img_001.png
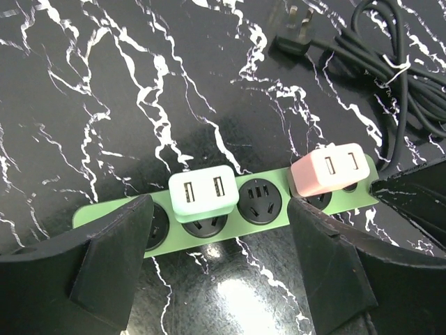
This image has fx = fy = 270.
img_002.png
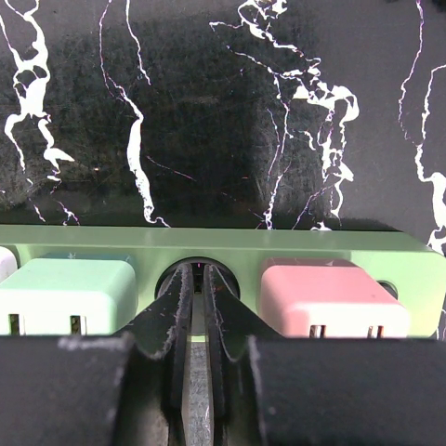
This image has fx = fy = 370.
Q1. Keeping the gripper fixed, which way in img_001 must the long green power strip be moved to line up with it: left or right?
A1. Right.

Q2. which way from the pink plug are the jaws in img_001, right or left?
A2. Left.

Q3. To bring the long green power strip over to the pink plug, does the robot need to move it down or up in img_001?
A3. Up.

